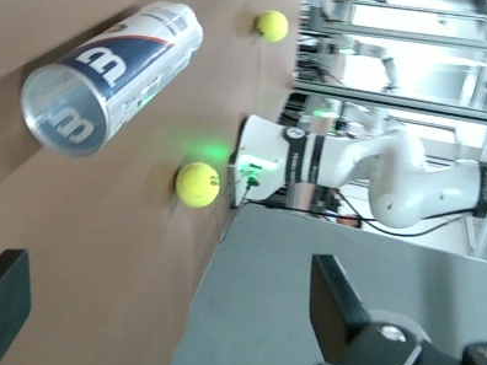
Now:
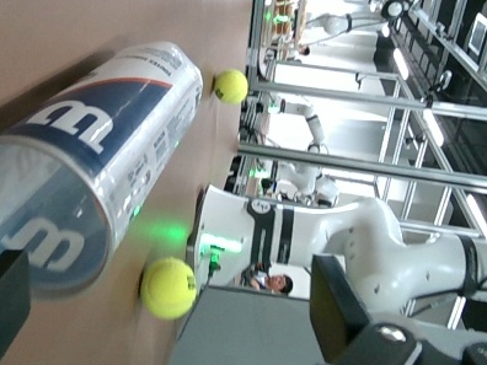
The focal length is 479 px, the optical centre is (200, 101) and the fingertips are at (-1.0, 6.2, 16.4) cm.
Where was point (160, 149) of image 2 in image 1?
[152, 87]
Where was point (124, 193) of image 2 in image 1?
[121, 111]
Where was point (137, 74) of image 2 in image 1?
[151, 33]
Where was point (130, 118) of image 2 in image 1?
[137, 66]
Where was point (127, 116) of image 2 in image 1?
[135, 64]
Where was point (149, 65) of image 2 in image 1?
[162, 27]
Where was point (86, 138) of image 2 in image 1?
[107, 77]
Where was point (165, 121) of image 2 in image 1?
[161, 69]
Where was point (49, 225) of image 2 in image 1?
[75, 114]
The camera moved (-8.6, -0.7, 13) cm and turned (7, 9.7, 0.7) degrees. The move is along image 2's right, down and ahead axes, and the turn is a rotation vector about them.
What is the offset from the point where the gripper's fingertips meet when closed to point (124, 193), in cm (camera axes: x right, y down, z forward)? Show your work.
In image 1: (121, 111)
Lens distortion: small
Without the rotation = (121, 111) rotated by (-7, -9.7, -0.7) degrees = (34, 173)
Parallax in x = 34 − 124 = -90 px
Pixels from centre = 34 − 200 = -166 px
Depth = (focal length × move right − pixels from centre × move ahead) / parallax = (479 × (-8.6) − (-166) × 13) / (-90) = (-4119.4 − (-2158)) / (-90) = -1961.4 / (-90) = 21.8 cm
Right of the camera = (x − centre x) × depth / focal length = (124 − 200) × 21.8 / 479 = -3.5 cm
Down from the camera = (y − centre y) × depth / focal length = (193 − 101) × 21.8 / 479 = 4.2 cm
From the fingertips = (right, down, depth) − fingertips = (-3.5, 4.2, 21.8) − (-1.0, 6.2, 16.4) = (-2.5, -2.0, 5.4) cm
Between the fingers? no
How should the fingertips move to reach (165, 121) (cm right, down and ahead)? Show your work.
In image 1: (161, 69)
Lens distortion: small
Without the rotation = (161, 69) rotated by (-7, -9.7, -0.7) degrees = (77, 129)
Parallax in x = 77 − 165 = -88 px
Pixels from centre = 77 − 200 = -123 px
Depth = (focal length × move right − pixels from centre × move ahead) / parallax = (479 × (-8.6) − (-123) × 13) / (-88) = (-4119.4 − (-1599)) / (-88) = -2520.4 / (-88) = 28.6 cm
Right of the camera = (x − centre x) × depth / focal length = (165 − 200) × 28.6 / 479 = -2.1 cm
Down from the camera = (y − centre y) × depth / focal length = (121 − 101) × 28.6 / 479 = 1.2 cm
From the fingertips = (right, down, depth) − fingertips = (-2.1, 1.2, 28.6) − (-1.0, 6.2, 16.4) = (-1.1, -5.0, 12.2) cm
Between the fingers? no
